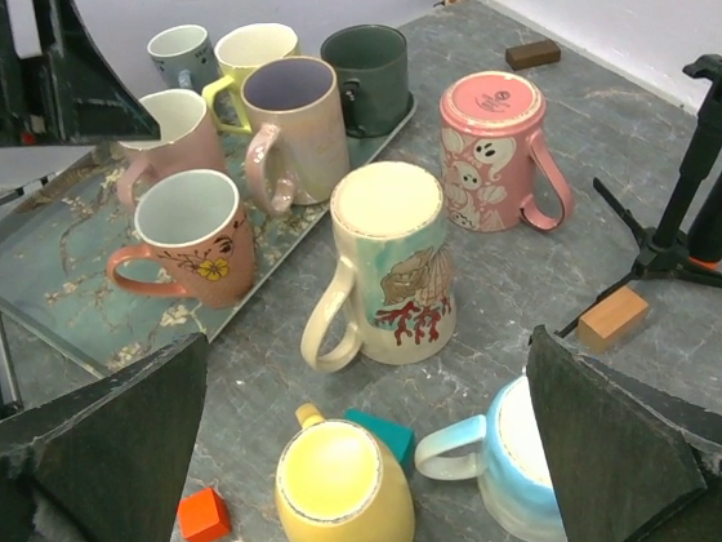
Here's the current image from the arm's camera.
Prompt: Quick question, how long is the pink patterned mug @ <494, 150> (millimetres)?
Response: The real-world length of the pink patterned mug @ <494, 150> comes to approximately 133mm.

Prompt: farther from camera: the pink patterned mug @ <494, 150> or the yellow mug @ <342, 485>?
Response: As for the pink patterned mug @ <494, 150> and the yellow mug @ <342, 485>, the farther away is the pink patterned mug.

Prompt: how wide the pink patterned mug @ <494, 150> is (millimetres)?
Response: The width of the pink patterned mug @ <494, 150> is 86mm.

